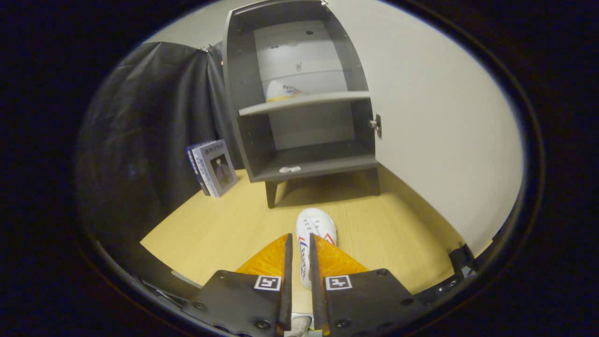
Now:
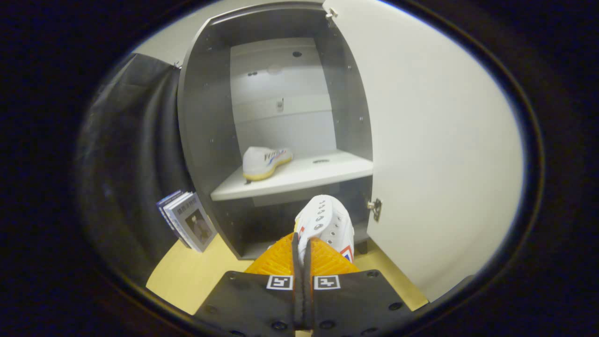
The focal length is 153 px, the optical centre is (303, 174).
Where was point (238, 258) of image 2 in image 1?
[252, 177]
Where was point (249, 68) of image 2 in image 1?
[271, 43]
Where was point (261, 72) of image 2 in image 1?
[282, 45]
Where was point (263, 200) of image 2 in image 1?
[284, 145]
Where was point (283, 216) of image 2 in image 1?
[300, 153]
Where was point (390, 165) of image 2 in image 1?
[377, 85]
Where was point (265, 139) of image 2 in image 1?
hidden
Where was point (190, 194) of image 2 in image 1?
[218, 141]
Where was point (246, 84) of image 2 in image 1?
[270, 54]
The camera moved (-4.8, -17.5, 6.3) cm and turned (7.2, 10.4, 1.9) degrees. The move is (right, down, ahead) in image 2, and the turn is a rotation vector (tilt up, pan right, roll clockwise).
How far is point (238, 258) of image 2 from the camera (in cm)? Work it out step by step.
In image 1: (252, 177)
Lens distortion: too large to triangulate
Depth by eye ≈ 30.1 cm
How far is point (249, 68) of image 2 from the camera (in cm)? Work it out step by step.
In image 1: (271, 43)
Lens distortion: too large to triangulate
Depth by eye ≈ 40.4 cm
